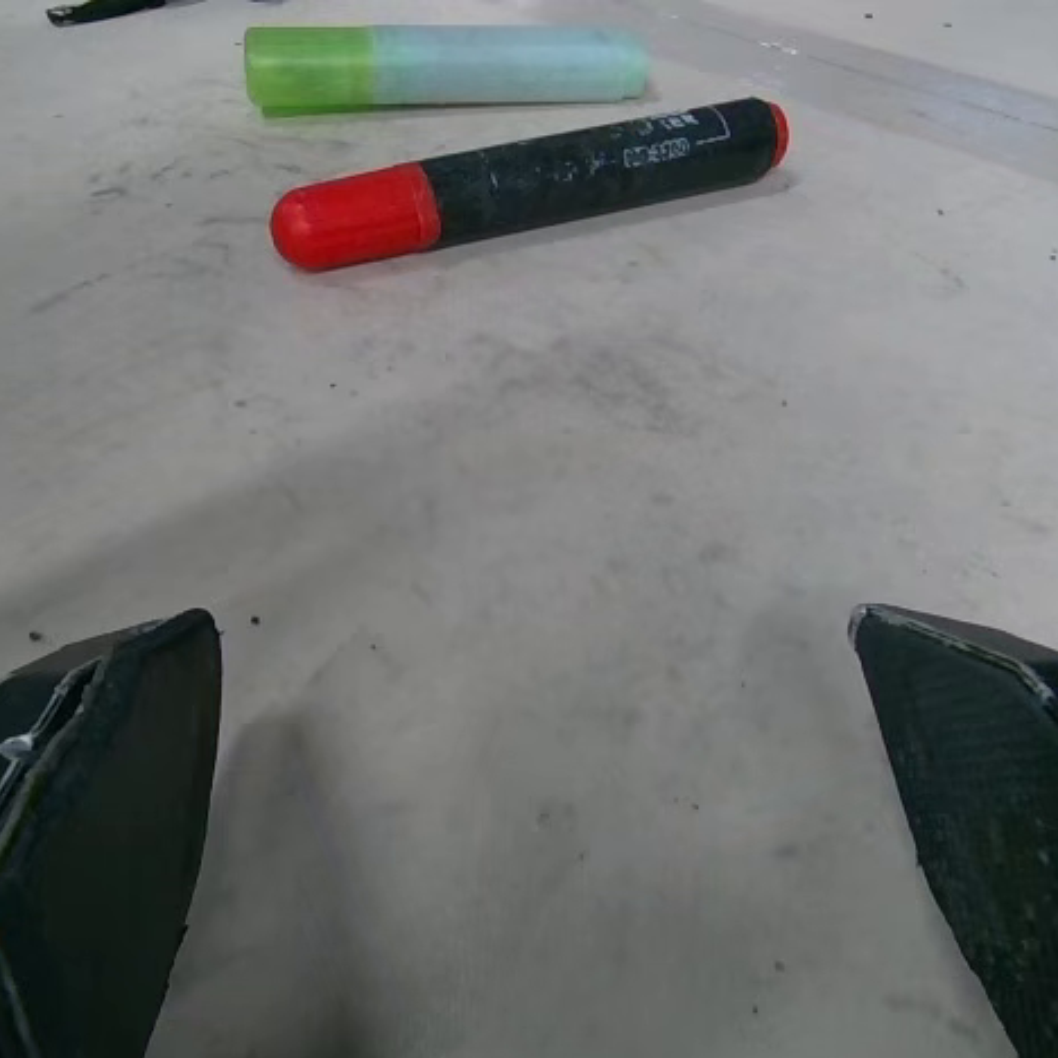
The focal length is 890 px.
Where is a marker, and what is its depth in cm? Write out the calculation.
Position in the image: (613, 168)
Opposite edges: (522, 142), (538, 224)
Size in the image = sqrt((538 - 522)^2 + (224 - 142)^2) = 84 px
Physical size ≈ 1.8 cm
Distance = focal length * physical size / size in the image = 890 * 1.8 / 84 = 19.1 cm
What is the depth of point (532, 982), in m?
0.087
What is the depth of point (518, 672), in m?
0.112
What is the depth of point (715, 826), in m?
0.098
